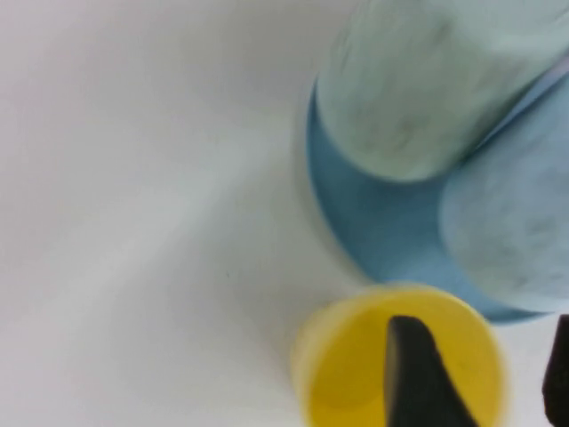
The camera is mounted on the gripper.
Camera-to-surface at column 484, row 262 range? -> 22.9 cm
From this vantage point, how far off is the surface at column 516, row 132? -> 19.5 cm
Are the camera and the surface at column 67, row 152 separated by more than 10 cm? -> Yes
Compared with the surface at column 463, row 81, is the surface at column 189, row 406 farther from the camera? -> Yes
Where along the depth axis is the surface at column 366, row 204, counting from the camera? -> 30.9 cm
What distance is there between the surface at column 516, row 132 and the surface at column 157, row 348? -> 20.7 cm
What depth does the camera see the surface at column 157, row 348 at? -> 29.2 cm
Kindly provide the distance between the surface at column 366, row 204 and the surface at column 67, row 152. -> 17.5 cm
